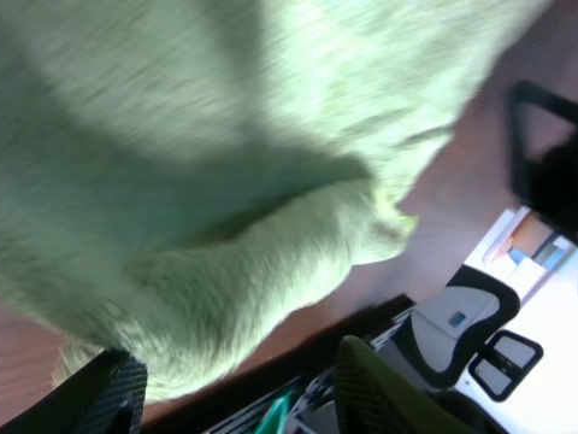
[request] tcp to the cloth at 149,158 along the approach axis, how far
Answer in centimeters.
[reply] approx. 4.3 centimeters
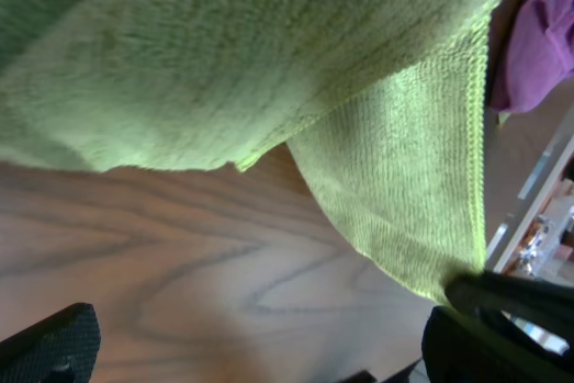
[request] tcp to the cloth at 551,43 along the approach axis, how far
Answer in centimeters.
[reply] approx. 32.0 centimeters
